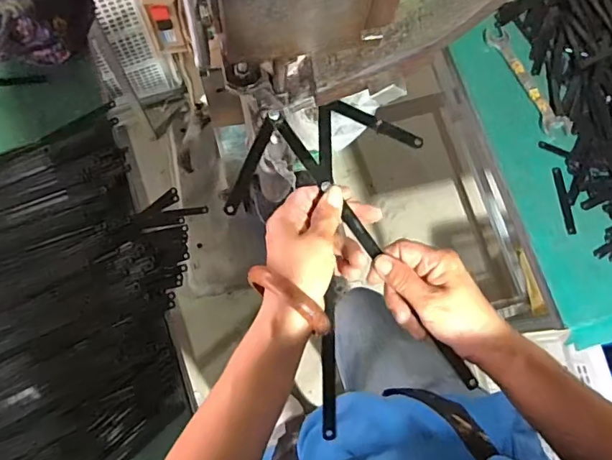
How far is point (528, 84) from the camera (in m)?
0.760
